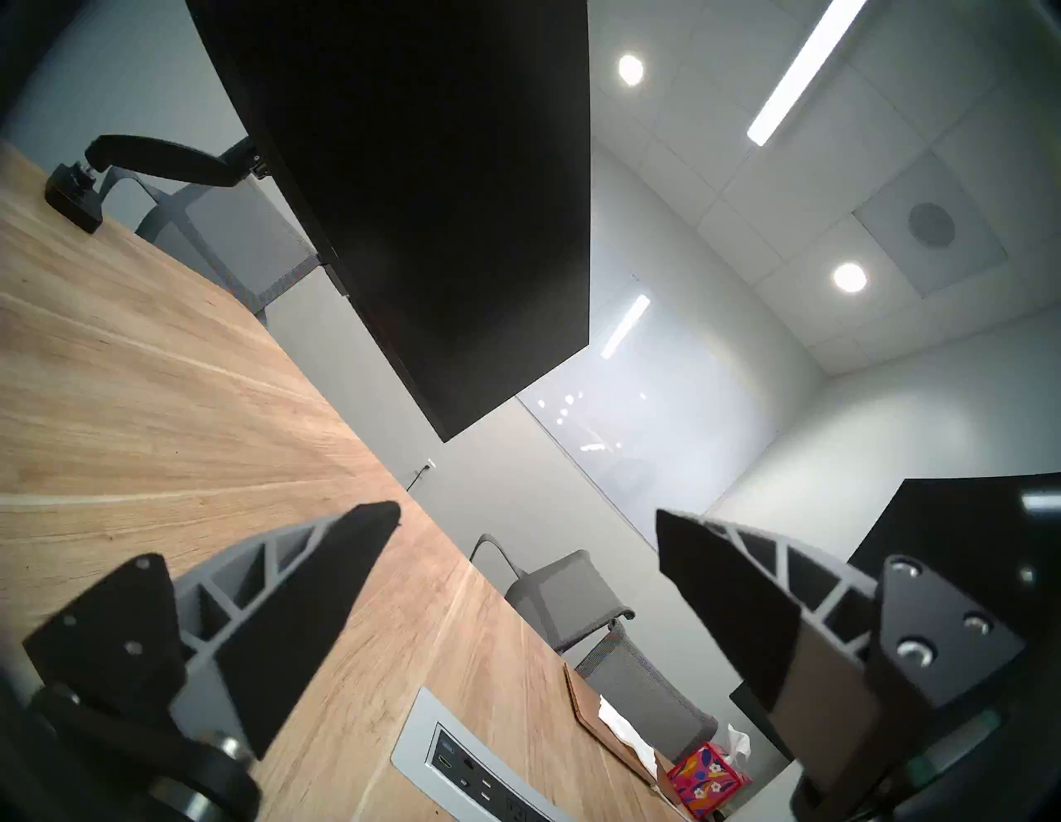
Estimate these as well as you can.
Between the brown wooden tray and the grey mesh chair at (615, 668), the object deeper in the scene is the grey mesh chair.
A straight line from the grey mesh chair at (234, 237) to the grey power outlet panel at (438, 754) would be 1410mm long.
